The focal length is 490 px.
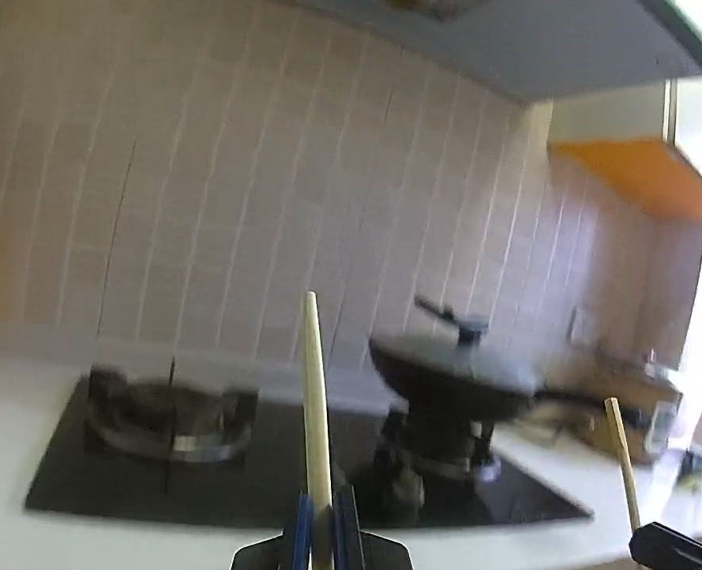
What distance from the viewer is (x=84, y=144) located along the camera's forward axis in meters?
0.748

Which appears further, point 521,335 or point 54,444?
point 521,335

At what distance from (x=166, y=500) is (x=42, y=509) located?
0.406ft

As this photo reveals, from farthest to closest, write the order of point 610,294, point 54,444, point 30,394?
point 610,294 → point 30,394 → point 54,444

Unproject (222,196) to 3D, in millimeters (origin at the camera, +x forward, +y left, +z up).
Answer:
(857, 229, 167)

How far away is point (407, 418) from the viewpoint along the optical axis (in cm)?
74.0

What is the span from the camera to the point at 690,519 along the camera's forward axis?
68.6 centimetres

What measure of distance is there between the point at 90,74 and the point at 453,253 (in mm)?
818

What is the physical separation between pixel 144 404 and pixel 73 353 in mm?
321

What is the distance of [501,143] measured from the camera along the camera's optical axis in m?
1.070

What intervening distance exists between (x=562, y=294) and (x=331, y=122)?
72.9cm

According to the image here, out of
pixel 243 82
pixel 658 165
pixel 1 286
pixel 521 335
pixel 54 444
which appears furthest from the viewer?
pixel 521 335

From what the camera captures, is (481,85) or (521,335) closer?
(481,85)

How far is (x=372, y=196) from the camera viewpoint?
966 mm

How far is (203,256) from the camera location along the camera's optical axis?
0.853 m

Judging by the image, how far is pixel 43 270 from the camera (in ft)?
2.429

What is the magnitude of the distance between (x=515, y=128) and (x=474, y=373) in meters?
0.710

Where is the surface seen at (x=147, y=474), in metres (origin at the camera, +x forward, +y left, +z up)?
(0.446, 0.213, -0.190)

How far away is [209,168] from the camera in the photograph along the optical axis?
2.763ft

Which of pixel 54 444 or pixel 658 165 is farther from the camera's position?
pixel 658 165

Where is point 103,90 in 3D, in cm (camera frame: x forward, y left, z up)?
(74.9, 42.8, 37.3)

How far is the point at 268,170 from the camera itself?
88.4cm

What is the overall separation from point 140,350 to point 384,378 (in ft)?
1.472
